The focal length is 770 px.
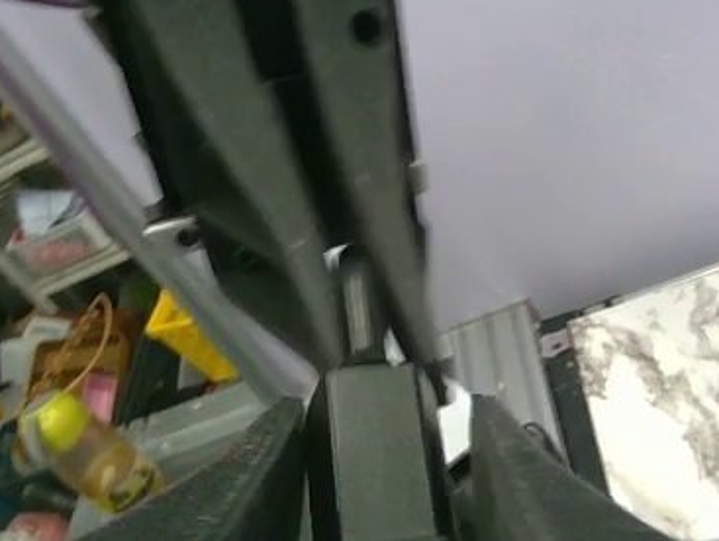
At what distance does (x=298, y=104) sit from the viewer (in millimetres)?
181

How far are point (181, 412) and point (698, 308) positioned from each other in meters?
0.630

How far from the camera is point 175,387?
7.175 feet

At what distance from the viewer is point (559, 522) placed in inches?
3.20

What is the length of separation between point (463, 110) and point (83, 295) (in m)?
2.112

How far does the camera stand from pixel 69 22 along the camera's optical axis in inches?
25.49

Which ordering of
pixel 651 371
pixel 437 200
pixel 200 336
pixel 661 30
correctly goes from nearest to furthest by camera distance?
pixel 661 30 → pixel 651 371 → pixel 437 200 → pixel 200 336

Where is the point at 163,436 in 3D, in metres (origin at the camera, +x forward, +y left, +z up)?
(0.967, 0.242, -0.206)

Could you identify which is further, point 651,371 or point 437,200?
point 437,200

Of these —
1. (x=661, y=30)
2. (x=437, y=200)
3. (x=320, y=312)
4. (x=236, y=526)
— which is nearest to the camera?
(x=236, y=526)

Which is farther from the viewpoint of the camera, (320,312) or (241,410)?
(241,410)

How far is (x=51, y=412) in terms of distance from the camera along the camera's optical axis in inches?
30.89

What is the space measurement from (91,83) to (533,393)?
485 mm

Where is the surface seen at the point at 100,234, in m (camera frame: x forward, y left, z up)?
(2.374, 0.769, 0.105)

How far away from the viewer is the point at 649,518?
1.908 ft

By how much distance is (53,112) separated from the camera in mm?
679

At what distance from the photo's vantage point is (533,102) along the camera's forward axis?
2.249 feet

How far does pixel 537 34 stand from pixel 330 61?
20.79 inches

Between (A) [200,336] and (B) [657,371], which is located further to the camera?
(A) [200,336]

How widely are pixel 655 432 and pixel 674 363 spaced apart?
7.7 cm

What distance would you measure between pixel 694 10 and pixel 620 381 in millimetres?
328

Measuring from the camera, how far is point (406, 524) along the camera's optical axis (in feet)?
0.378

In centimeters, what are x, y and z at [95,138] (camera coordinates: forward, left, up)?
(70.5, 23.2, 11.6)
